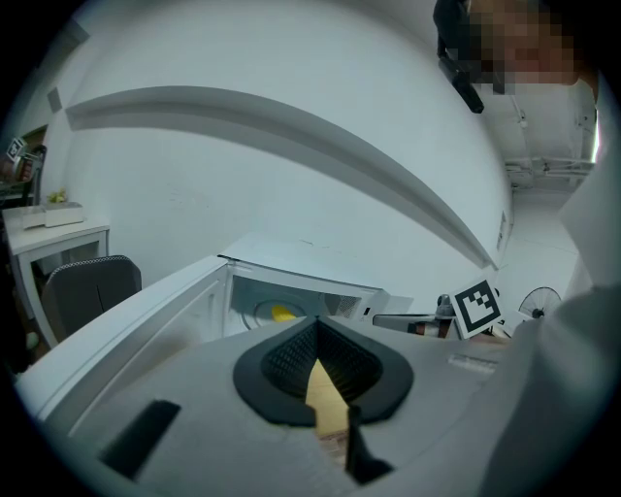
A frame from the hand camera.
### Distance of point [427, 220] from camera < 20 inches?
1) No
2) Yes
1) No

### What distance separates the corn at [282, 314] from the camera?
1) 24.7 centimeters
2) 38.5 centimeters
2) 38.5 centimeters

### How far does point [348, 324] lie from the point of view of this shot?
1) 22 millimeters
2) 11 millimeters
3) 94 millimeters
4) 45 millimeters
3) 94 millimeters

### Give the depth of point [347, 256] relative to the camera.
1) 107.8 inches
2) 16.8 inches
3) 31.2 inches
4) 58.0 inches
3) 31.2 inches

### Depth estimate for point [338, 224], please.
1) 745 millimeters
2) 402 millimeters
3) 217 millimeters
1) 745 millimeters

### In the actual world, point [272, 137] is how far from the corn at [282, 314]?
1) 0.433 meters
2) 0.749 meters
2) 0.749 meters

